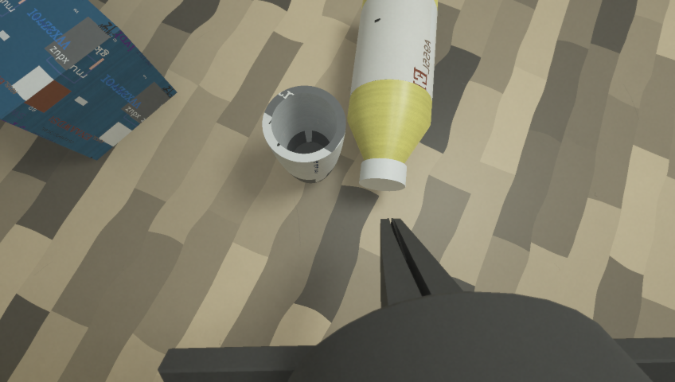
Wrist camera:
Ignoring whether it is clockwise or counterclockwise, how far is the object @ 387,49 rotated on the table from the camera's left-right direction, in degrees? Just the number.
83

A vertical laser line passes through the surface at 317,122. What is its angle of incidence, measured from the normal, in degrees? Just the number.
85

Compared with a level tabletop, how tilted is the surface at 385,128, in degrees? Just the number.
30

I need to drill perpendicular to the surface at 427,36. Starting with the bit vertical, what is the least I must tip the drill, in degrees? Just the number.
37

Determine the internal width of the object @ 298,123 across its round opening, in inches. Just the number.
1.4

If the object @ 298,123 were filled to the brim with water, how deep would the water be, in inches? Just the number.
2.3

